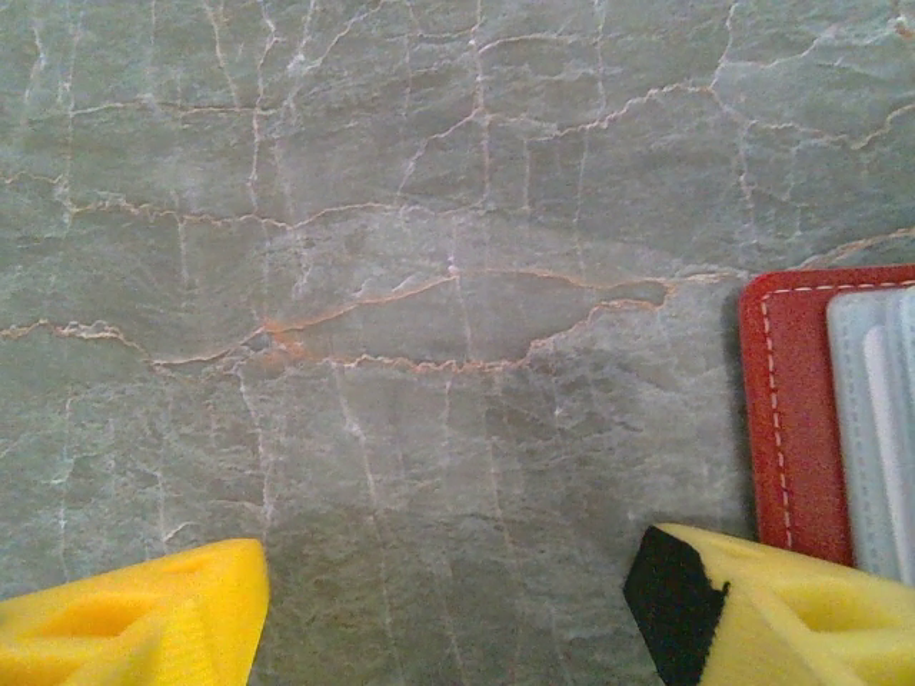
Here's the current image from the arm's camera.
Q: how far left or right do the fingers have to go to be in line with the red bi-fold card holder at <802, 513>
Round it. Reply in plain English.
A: Taken left-right from the claw, the red bi-fold card holder at <802, 513> is located 0.05 m right.
